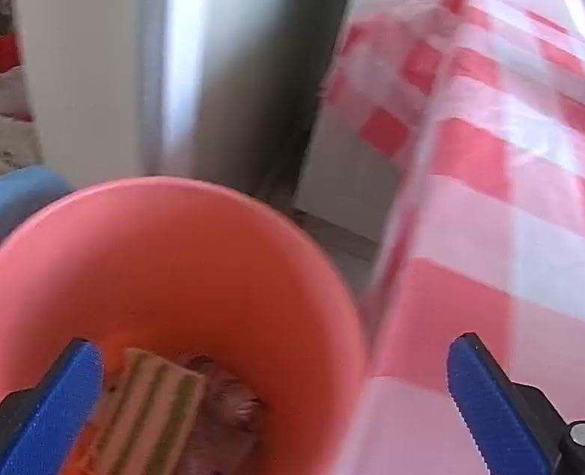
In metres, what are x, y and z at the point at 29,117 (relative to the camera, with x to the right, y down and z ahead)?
(-0.527, -0.236, 0.793)

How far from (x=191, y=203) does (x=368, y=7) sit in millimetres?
396

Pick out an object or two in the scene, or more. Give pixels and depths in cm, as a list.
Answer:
- salmon-pink bucket (156, 245): 30.4 cm
- checked table (560, 320): 18.2 cm
- striped sponge (145, 436): 33.8 cm

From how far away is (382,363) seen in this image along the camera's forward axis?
0.159 metres

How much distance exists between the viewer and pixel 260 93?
660 mm

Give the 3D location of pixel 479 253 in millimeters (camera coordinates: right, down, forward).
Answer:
(85, 8, 197)

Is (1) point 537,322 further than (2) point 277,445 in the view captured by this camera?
No

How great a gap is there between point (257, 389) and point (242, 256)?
14.1 centimetres

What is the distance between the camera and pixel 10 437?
0.068m

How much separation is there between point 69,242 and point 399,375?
20.8 centimetres

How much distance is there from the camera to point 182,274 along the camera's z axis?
1.088ft

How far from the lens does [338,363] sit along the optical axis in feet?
0.798

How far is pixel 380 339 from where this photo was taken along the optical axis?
169mm

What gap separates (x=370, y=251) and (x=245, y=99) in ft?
1.223

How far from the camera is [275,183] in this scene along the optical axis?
0.923m

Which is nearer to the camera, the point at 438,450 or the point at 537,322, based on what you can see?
the point at 438,450

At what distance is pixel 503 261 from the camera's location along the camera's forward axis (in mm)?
197

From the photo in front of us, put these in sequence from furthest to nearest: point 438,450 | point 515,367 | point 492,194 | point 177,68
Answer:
point 177,68, point 492,194, point 515,367, point 438,450
